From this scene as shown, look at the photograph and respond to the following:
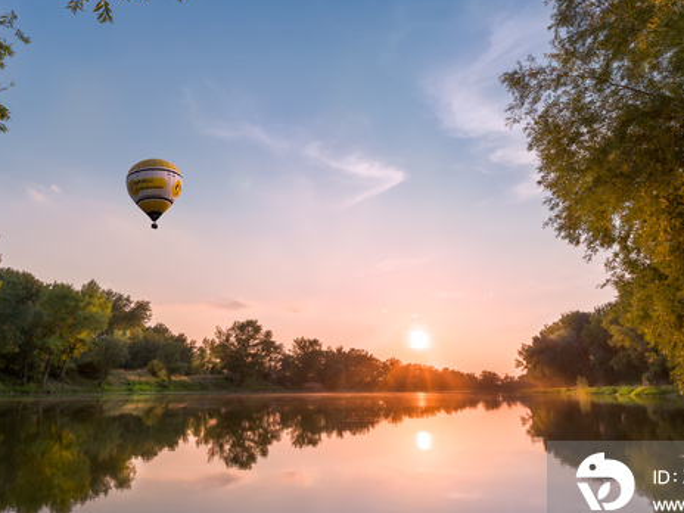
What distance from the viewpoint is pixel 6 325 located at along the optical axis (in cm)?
3849

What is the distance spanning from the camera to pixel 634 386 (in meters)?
55.7

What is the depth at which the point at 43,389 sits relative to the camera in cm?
3970

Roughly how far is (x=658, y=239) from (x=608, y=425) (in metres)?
11.6

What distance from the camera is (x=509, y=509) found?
7.06 meters

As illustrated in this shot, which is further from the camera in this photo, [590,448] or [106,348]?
[106,348]

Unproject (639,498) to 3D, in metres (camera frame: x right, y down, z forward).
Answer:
(4.72, 3.90, 7.93)

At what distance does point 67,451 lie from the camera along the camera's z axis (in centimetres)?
1050

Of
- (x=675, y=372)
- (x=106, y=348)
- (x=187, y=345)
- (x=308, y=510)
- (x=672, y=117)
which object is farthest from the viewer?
(x=187, y=345)

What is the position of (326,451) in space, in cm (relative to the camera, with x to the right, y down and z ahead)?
(-44, 498, 1214)

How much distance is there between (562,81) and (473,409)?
28.4m

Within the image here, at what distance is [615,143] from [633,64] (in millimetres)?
1788

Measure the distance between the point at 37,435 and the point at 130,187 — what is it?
7355 mm

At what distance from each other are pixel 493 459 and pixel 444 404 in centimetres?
3128

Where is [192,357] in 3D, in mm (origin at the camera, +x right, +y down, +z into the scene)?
(-23614, 15854, 73591)

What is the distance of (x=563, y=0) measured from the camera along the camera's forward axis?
33.6 feet

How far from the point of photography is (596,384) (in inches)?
2766

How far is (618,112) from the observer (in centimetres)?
893

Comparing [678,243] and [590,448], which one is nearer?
[678,243]

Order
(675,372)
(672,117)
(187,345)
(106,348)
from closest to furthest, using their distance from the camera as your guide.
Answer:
(672,117) → (675,372) → (106,348) → (187,345)

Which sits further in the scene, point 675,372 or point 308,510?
point 675,372

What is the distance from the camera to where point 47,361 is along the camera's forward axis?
41.6 metres

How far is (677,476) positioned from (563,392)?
201 feet
